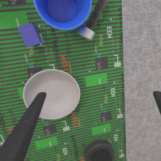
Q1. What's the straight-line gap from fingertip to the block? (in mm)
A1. About 213 mm

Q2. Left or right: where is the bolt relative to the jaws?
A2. Left

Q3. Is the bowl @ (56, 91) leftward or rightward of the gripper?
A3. Left

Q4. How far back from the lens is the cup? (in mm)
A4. About 301 mm

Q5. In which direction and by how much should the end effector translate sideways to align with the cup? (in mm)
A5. Left 71 mm

